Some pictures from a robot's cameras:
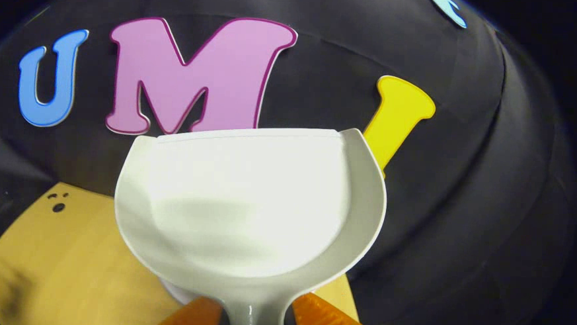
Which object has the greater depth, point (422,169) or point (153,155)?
point (422,169)
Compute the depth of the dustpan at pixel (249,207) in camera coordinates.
15.6 centimetres
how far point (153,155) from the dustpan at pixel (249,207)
10.4 centimetres
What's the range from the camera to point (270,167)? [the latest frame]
17.2 centimetres
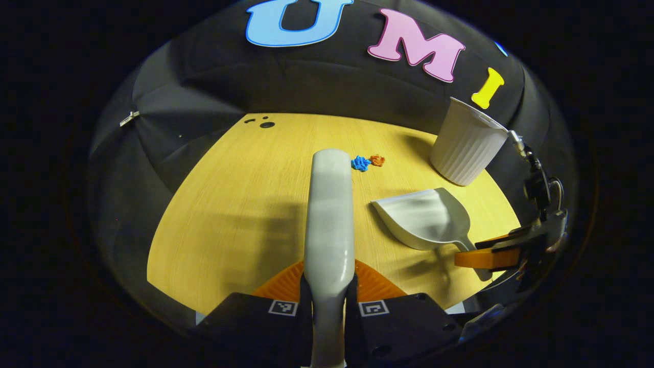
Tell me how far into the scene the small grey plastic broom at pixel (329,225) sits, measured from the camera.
12.0 centimetres
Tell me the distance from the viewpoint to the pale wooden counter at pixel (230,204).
28.9 centimetres
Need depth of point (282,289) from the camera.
8.8 centimetres
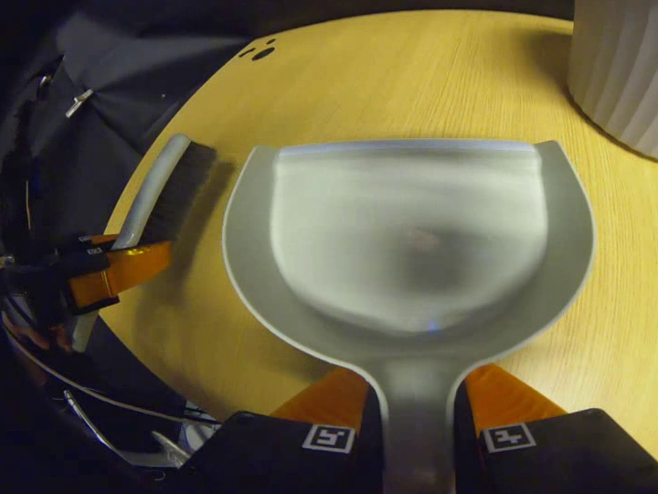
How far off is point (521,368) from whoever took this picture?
13.5 centimetres
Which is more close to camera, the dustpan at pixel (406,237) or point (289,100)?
the dustpan at pixel (406,237)
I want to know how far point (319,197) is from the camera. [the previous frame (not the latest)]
13.3 centimetres
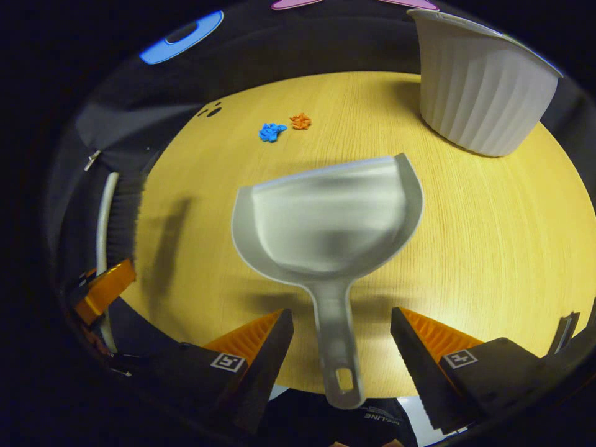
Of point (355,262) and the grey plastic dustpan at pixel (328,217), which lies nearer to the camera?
point (355,262)
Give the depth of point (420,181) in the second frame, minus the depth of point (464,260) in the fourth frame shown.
23.5 centimetres
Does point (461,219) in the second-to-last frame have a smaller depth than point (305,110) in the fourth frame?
yep
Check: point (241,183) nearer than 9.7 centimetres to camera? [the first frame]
nope
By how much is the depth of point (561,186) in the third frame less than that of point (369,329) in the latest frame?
3.2 centimetres
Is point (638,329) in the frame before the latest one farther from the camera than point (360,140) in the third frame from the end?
nope
